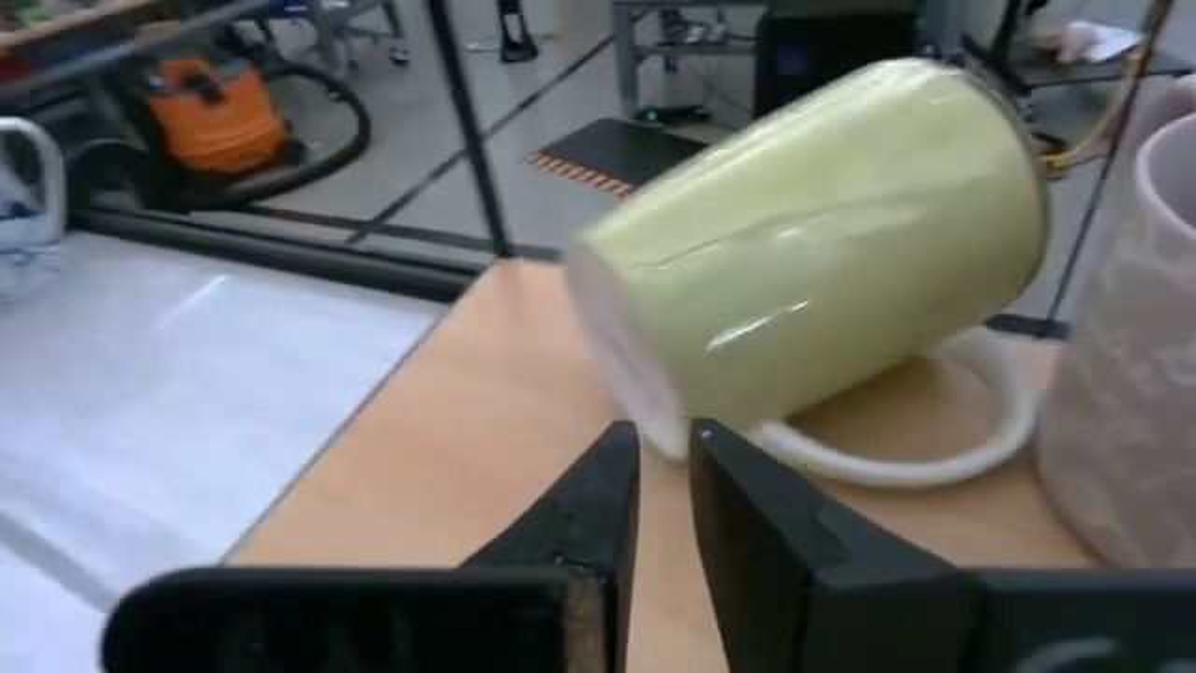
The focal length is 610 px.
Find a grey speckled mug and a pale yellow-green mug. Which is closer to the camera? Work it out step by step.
Grey speckled mug: pixel (1131, 356), depth ≈ 12.6 cm
Pale yellow-green mug: pixel (821, 243), depth ≈ 15.4 cm
Depths: 12.6 < 15.4
Closer to the camera: grey speckled mug
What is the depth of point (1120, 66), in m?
2.21
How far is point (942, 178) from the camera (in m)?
0.15
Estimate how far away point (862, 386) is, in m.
0.21
